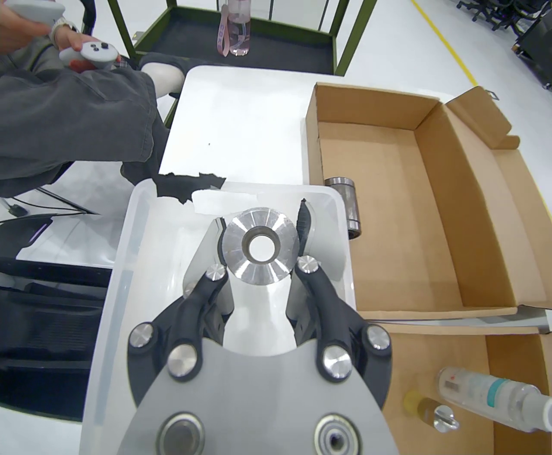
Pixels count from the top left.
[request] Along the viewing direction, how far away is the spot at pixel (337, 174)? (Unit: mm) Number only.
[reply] 319
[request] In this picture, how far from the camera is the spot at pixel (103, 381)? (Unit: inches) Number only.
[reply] 5.3
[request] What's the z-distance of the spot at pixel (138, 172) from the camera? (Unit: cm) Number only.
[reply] 49.5
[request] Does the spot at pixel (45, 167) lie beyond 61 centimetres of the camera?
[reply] No
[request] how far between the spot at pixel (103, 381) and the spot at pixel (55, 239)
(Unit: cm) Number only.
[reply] 52.3
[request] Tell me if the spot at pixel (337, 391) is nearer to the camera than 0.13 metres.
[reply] Yes
